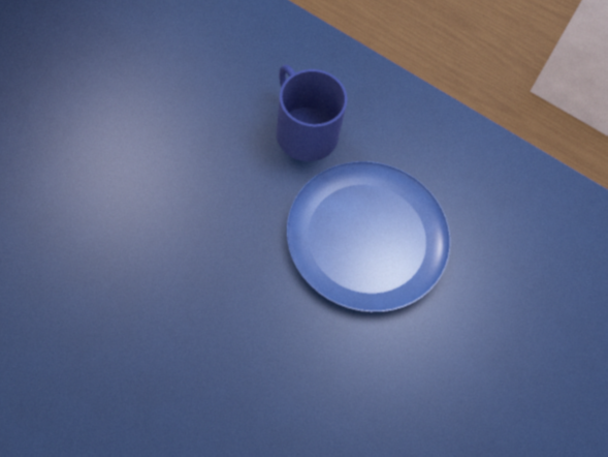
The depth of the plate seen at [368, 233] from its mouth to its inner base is 1.3 centimeters.
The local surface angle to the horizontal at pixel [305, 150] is 90 deg.
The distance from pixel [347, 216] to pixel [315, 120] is 15.1 centimeters.
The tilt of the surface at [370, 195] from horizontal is 0 deg.
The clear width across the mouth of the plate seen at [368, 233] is 21.0 centimeters.
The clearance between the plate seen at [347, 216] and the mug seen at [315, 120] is 2.3 centimeters.
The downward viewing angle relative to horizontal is 65 deg.
